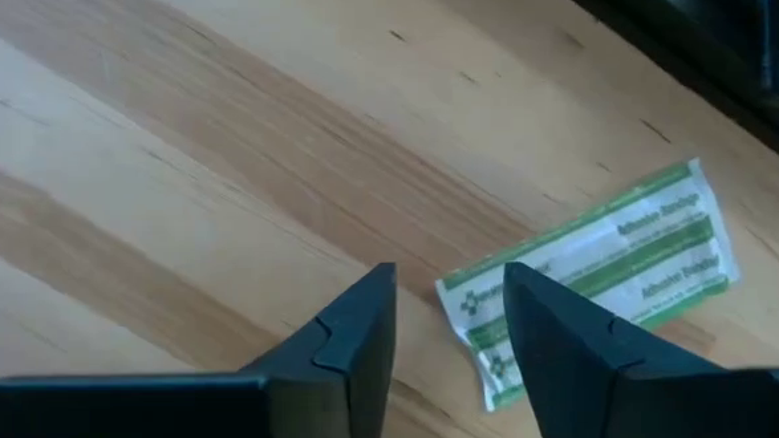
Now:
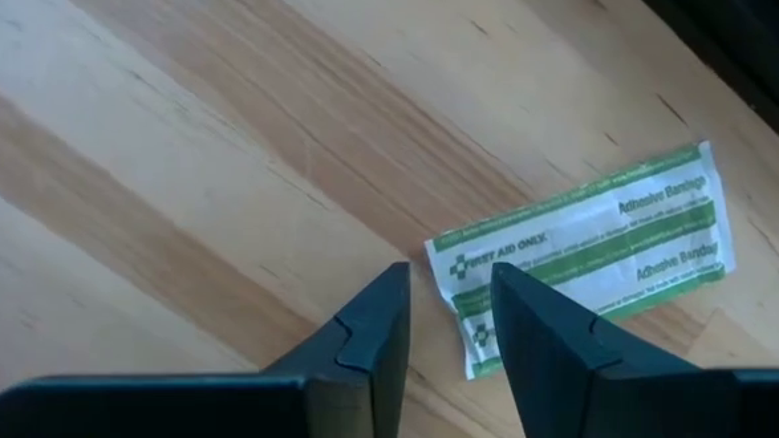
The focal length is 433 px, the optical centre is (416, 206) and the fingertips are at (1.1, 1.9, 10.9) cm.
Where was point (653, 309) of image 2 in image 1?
[661, 327]
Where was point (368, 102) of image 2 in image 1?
[370, 158]
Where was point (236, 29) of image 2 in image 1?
[241, 103]
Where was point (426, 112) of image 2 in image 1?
[425, 161]
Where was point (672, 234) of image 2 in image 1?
[672, 251]
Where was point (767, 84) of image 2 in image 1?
[745, 100]
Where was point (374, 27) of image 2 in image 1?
[370, 88]
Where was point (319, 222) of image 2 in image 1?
[333, 274]
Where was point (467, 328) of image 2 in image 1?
[483, 361]
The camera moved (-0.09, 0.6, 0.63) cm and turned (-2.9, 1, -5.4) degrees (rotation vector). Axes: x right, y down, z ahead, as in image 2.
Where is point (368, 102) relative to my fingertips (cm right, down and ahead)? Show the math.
Match in image 1: (370, 158)
Lens distortion: small
With the camera's turn undone = (370, 158) rotated by (2.9, -1, 5.4) degrees = (368, 131)
Disparity in y = 131 - 102 = 29 px
Pixels from centre = 131 - 206 = -75 px
Depth = (focal length * move down - pixels from centre * move ahead) / disparity = (433 * 0.6 - (-75) * 0.63) / 29 = (259.8 - (-47.25)) / 29 = 307.05 / 29 = 10.6 cm
Right of the camera = (x - centre x) * depth / focal length = (368 - 416) * 10.6 / 433 = -1.2 cm
Down from the camera = (y - centre y) * depth / focal length = (102 - 206) * 10.6 / 433 = -2.5 cm
From the fingertips = (right, down, depth) - fingertips = (-1.2, -2.5, 10.6) - (1.1, 1.9, 10.9) = (-2.3, -4.4, -0.3) cm
Would the fingertips close on that exact spot? no
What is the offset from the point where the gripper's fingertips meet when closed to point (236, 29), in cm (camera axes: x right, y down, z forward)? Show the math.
Match in image 1: (241, 103)
Lens distortion: small
With the camera's turn undone = (241, 103) rotated by (2.9, -1, 5.4) degrees = (241, 62)
Disparity in y = 62 - 29 = 33 px
Pixels from centre = 62 - 206 = -144 px
Depth = (focal length * move down - pixels from centre * move ahead) / disparity = (433 * 0.6 - (-144) * 0.63) / 33 = (259.8 - (-90.72)) / 33 = 350.52 / 33 = 10.6 cm
Right of the camera = (x - centre x) * depth / focal length = (236 - 416) * 10.6 / 433 = -4.4 cm
Down from the camera = (y - centre y) * depth / focal length = (29 - 206) * 10.6 / 433 = -4.3 cm
From the fingertips = (right, down, depth) - fingertips = (-4.4, -4.3, 10.6) - (1.1, 1.9, 10.9) = (-5.5, -6.2, -0.3) cm
Would the fingertips close on that exact spot? no
